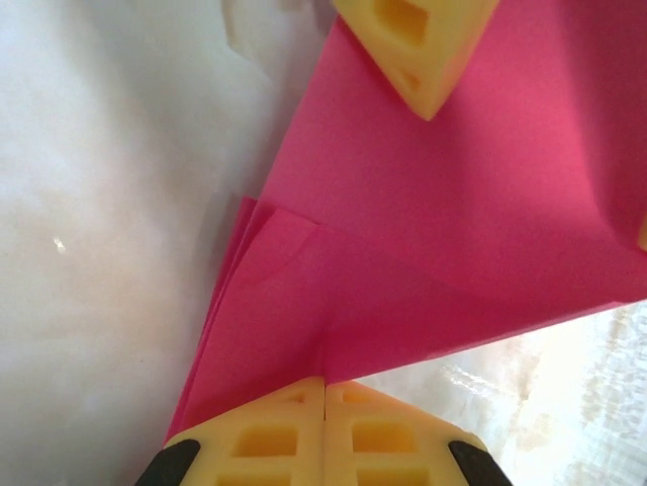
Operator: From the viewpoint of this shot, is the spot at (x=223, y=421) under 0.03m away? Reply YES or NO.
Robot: NO
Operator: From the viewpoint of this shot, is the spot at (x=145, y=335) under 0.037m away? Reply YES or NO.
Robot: NO
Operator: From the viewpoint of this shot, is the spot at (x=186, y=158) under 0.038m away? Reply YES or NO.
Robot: NO
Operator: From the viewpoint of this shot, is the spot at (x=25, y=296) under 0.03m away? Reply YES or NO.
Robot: NO
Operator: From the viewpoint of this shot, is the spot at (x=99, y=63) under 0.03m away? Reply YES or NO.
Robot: NO
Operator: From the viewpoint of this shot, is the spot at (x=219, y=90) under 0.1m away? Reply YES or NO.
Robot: YES
